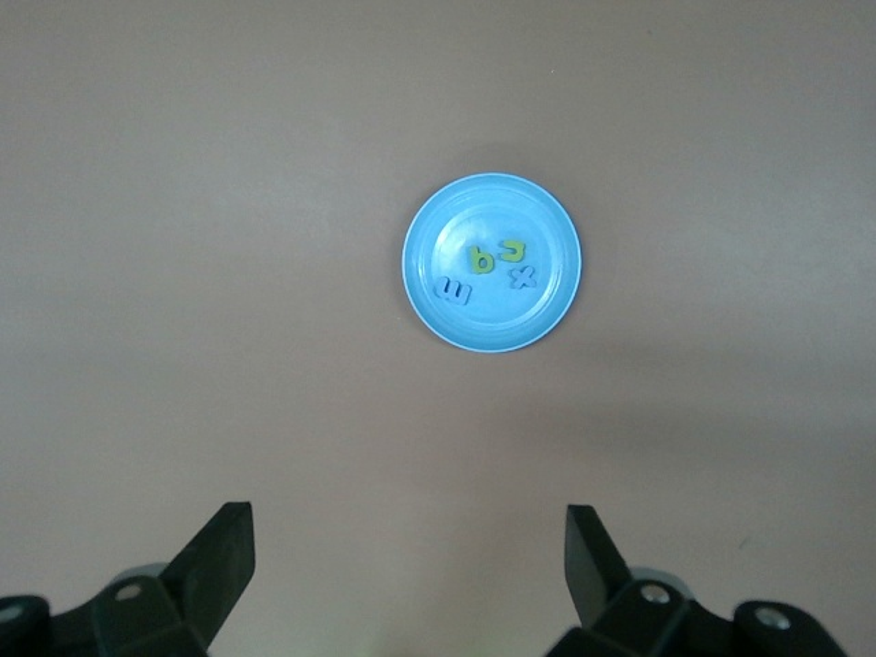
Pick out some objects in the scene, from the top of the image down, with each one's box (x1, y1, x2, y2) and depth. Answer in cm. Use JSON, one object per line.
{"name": "blue plastic plate", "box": [402, 172, 583, 353], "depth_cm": 61.0}
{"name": "green letter", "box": [500, 240, 526, 263], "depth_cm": 60.6}
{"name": "green letter", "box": [469, 246, 494, 274], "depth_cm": 61.1}
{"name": "blue letter", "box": [435, 276, 472, 305], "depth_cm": 61.7}

